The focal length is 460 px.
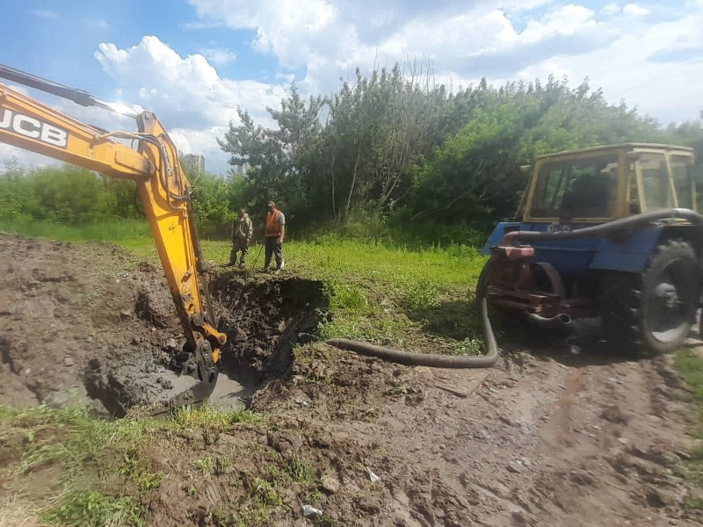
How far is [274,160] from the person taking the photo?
19.3 meters

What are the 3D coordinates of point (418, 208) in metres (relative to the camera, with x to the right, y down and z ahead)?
(2.58, -2.11, 17.53)

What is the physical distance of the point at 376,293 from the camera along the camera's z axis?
748 centimetres

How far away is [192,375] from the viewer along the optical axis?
199 inches

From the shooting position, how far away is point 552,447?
3.59m

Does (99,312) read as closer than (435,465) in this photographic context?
No

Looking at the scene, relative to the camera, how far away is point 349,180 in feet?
60.0

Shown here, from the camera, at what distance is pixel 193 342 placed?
5086 mm

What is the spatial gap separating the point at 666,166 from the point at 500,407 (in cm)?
388

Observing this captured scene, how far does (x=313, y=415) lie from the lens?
12.9 ft

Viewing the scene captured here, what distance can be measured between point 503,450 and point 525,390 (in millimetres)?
1166

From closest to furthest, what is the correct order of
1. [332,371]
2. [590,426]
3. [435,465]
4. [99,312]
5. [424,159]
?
[435,465]
[590,426]
[332,371]
[99,312]
[424,159]

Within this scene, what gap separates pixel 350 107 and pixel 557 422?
15.5 m

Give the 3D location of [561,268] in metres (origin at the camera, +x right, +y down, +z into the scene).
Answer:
(2.64, 0.06, 5.73)

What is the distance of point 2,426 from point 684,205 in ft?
24.8

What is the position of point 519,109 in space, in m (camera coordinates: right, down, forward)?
(6.03, -5.53, 16.36)

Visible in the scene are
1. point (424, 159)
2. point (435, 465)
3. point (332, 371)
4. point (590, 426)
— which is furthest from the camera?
point (424, 159)

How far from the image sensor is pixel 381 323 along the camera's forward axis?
6086mm

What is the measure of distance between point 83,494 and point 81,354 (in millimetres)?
4239

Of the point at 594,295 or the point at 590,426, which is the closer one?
the point at 590,426

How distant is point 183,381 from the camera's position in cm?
502

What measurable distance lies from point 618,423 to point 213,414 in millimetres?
3543
